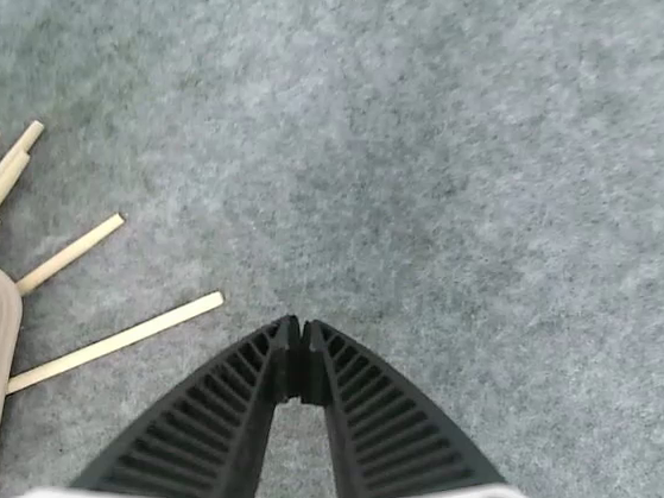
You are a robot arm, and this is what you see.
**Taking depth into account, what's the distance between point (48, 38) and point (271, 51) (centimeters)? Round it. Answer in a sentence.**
That's roughly 9 cm.

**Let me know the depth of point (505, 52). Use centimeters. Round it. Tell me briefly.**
Roughly 21 cm from the viewpoint.

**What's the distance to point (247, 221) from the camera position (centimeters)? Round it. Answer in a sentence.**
It's roughly 21 cm from the lens.

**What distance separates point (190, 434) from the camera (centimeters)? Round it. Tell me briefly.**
Somewhere near 10 cm.

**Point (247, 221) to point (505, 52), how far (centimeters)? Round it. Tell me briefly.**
12 cm or so.

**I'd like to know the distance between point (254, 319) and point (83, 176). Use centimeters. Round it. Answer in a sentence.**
It comes to 9 cm.

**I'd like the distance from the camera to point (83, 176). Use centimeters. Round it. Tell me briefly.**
Looks like 21 cm.

